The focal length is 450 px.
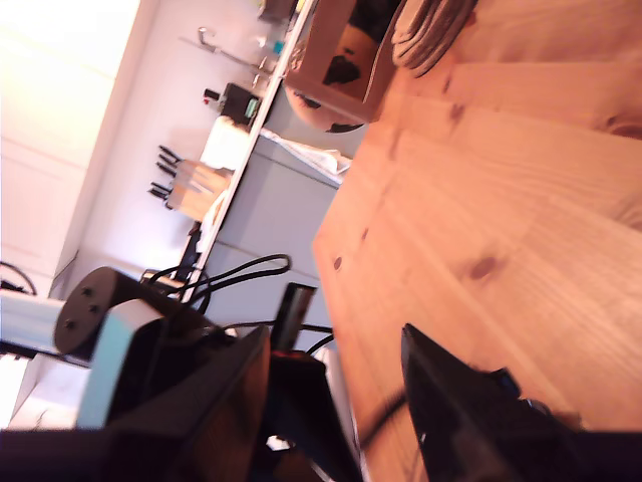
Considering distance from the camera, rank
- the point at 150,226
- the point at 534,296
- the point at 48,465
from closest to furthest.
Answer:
the point at 48,465 → the point at 534,296 → the point at 150,226

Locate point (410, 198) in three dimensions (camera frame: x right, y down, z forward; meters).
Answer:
(0.096, -0.052, 0.527)

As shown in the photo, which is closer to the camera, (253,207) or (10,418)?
(253,207)

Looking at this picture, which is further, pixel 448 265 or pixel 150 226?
pixel 150 226

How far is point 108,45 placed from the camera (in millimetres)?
2016

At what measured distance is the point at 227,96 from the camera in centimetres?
223.3

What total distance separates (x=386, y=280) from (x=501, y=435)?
43.0 cm

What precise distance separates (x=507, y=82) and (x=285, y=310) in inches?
12.25

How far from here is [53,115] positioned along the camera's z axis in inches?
82.21

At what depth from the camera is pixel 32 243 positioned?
226.5cm

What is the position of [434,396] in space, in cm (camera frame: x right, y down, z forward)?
(2.4, 3.4, 10.1)

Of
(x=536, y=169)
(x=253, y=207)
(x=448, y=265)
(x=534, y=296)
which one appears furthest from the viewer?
(x=253, y=207)

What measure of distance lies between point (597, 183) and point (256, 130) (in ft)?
5.93

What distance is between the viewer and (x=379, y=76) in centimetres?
80.1

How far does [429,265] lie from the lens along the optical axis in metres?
0.43

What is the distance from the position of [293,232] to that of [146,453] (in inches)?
81.66

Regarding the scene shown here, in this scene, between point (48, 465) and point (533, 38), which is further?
point (533, 38)

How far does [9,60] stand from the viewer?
6.547 ft

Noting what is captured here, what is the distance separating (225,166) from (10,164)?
3.239 ft

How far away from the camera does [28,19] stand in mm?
1951

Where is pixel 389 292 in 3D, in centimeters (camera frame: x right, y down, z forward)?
(6.6, 5.2, 48.3)

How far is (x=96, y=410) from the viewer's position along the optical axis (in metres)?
0.24

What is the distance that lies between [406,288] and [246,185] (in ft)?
5.53
